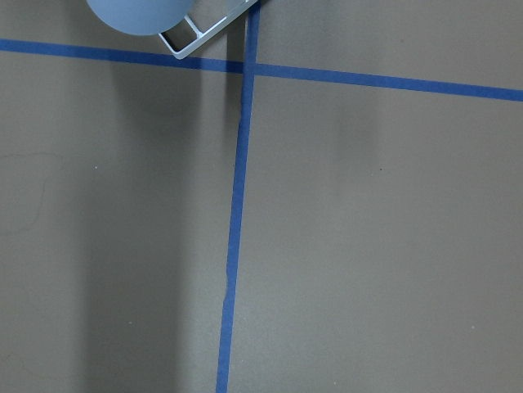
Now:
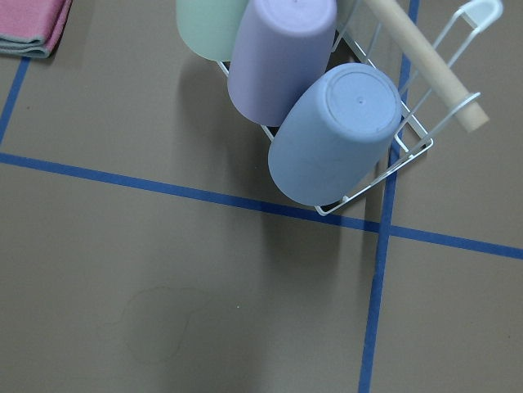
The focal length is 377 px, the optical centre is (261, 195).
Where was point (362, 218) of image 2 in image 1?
[224, 58]
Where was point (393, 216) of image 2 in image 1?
[258, 53]
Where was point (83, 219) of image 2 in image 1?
out of view
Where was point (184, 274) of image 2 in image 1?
[32, 139]
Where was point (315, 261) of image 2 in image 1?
[175, 111]
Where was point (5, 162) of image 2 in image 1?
out of view
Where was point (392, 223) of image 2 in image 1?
[257, 62]
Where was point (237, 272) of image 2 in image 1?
[90, 130]
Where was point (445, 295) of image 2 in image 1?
[315, 134]
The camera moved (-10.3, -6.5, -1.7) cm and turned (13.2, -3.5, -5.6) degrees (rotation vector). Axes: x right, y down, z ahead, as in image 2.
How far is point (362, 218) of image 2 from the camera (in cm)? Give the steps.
In image 1: (224, 58)
Lens distortion: small
With the camera's turn undone = (224, 58) rotated by (-13.2, 3.5, 5.6) degrees = (257, 149)
Shift in x = 257 − 362 = -105 px
Pixels from centre = 257 − 261 = -4 px
Depth = (focal length × move right − pixels from centre × move ahead) ÷ shift = (377 × (-10.3) − (-4) × (-1.7)) ÷ (-105) = (-3883.1 − 6.8) ÷ (-105) = -3889.9 ÷ (-105) = 37.0 cm
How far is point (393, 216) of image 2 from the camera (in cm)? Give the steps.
In image 1: (258, 53)
Lens distortion: small
With the camera's turn undone = (258, 53) rotated by (-13.2, 3.5, 5.6) degrees = (290, 147)
Shift in x = 290 − 393 = -103 px
Pixels from centre = 290 − 261 = 29 px
Depth = (focal length × move right − pixels from centre × move ahead) ÷ shift = (377 × (-10.3) − 29 × (-1.7)) ÷ (-103) = (-3883.1 − (-49.3)) ÷ (-103) = -3833.8 ÷ (-103) = 37.2 cm
